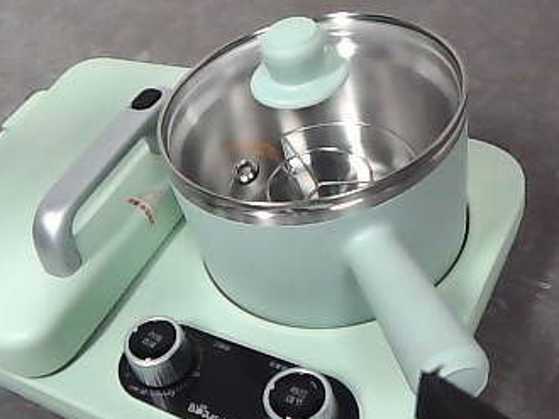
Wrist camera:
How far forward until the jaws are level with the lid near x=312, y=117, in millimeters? about 287 mm
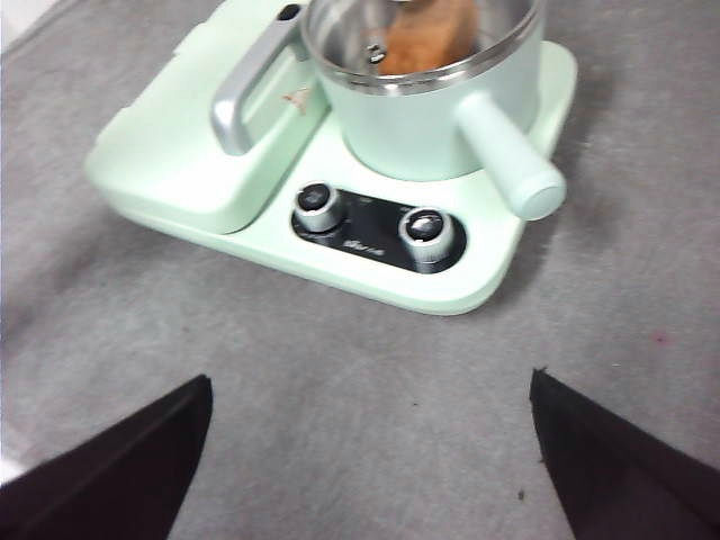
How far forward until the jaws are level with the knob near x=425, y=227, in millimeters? about 209 mm
